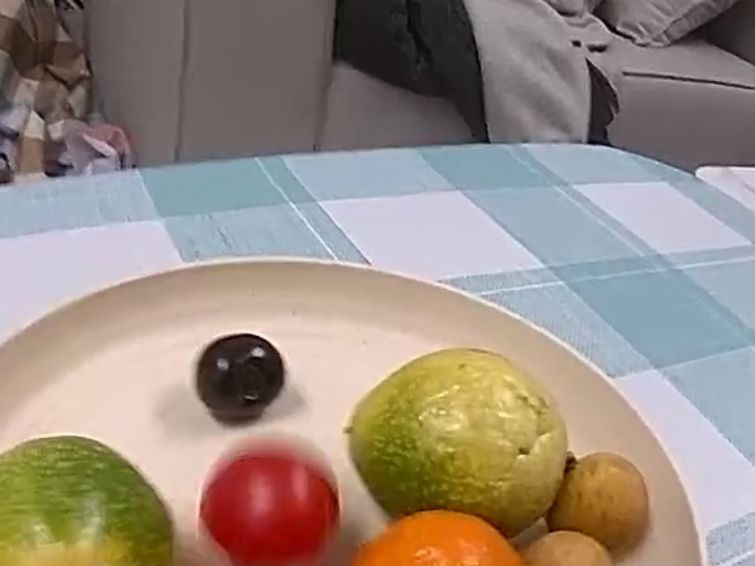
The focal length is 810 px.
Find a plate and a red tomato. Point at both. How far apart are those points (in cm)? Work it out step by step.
Plate: at (668, 514), depth ≈ 19.3 cm
Red tomato: at (269, 510), depth ≈ 16.9 cm
Difference across the image ≈ 10.1 cm
Depth difference = 19.3 - 16.9 = 2.4 cm
Total distance = sqrt(difference across the image^2 + depth difference^2) = sqrt(10.1^2 + 2.4^2) = 10.4 cm
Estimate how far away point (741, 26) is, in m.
1.335
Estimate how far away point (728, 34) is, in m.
1.365
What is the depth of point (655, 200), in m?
0.422
